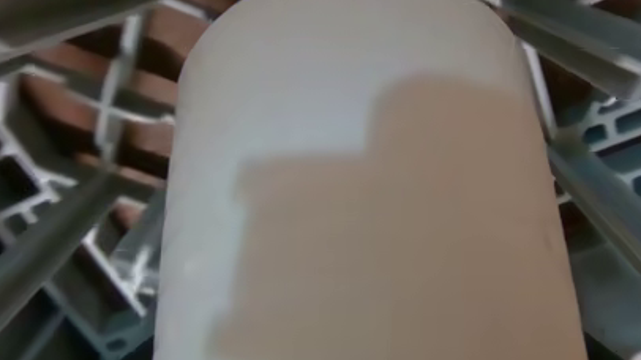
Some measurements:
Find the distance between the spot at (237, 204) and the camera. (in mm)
Approximately 70 mm.
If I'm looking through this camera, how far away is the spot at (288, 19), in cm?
It's roughly 7.9 cm from the lens.
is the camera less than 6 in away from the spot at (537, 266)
Yep.
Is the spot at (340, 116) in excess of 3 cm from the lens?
Yep.
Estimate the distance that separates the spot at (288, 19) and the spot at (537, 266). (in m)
Approximately 0.051 m.
